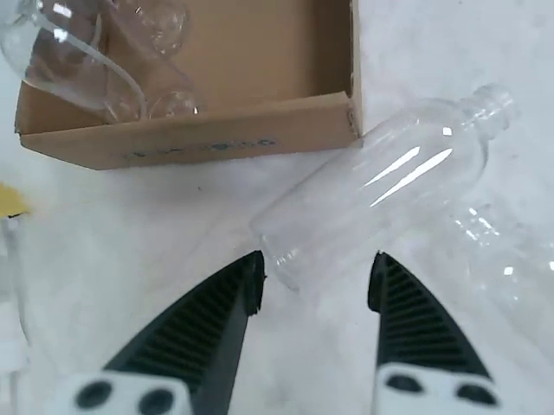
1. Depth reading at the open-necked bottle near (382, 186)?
18.7 centimetres
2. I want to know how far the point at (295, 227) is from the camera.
19.9 centimetres
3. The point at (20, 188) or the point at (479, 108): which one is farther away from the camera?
The point at (20, 188)
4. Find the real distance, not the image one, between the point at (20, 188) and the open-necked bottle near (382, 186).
23.5 centimetres
